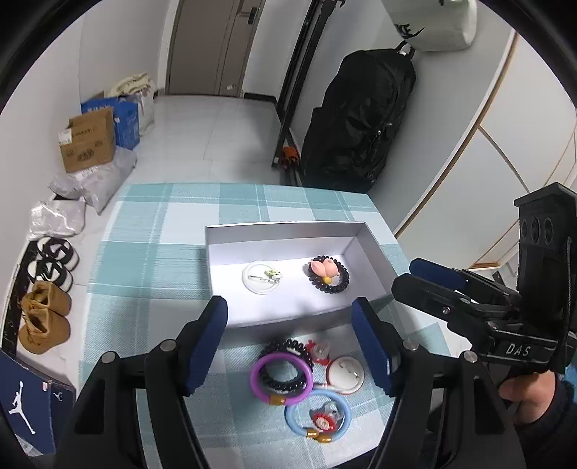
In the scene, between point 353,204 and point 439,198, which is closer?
point 353,204

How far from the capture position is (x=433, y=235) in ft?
1.83

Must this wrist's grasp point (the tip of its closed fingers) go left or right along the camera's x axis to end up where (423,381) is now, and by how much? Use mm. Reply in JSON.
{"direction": "right", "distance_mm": 44}

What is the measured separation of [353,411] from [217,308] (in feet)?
0.57

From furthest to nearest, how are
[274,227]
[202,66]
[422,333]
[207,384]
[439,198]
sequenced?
[202,66] → [439,198] → [422,333] → [274,227] → [207,384]

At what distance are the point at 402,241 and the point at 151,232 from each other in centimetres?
57.8

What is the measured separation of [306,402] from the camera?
0.17 meters

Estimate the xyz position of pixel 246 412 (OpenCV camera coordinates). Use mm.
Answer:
(-35, 140, 147)

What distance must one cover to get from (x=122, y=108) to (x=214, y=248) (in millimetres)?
1167

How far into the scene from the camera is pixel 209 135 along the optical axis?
1265 millimetres

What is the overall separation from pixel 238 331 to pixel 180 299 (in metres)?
0.09

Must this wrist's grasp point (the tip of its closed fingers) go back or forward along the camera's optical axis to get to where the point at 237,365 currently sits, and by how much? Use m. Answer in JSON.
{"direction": "forward", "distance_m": 0.043}

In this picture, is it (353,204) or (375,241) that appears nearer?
(375,241)

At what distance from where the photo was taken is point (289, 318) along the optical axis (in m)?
0.15

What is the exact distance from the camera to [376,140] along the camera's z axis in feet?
1.42

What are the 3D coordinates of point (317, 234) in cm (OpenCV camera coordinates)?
(3.3, -1.3, 24.5)

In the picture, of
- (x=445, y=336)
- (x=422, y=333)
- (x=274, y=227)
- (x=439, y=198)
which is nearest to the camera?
(x=274, y=227)

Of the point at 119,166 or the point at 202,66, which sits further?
the point at 202,66

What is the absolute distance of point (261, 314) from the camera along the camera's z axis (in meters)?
0.21

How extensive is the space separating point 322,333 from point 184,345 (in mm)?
171

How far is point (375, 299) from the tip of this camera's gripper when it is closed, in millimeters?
100

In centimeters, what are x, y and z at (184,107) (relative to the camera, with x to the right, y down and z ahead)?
(-91.2, -121.8, 151.5)

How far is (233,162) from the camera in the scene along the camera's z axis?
1110 mm

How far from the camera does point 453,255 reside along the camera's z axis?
2.340 ft

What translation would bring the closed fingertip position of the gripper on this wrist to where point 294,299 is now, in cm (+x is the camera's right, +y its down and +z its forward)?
(0.8, 2.2, 10.2)

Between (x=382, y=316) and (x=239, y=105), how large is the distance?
215.9 cm

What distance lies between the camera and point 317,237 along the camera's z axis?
0.817 feet
